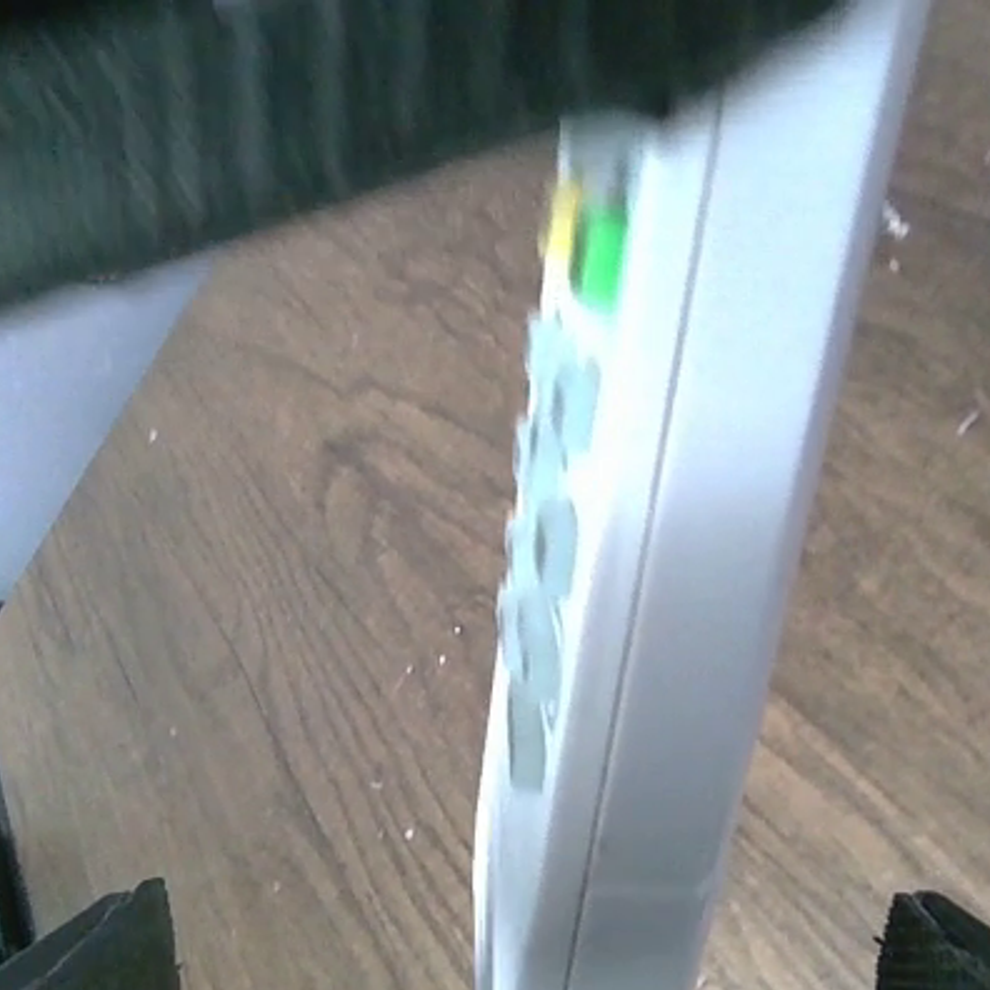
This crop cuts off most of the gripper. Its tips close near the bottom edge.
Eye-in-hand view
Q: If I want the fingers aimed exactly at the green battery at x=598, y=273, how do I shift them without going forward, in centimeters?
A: right 0 cm, up 6 cm
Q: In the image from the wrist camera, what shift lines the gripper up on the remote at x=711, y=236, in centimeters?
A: right 1 cm, up 7 cm
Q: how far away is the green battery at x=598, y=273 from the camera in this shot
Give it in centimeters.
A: about 6 cm
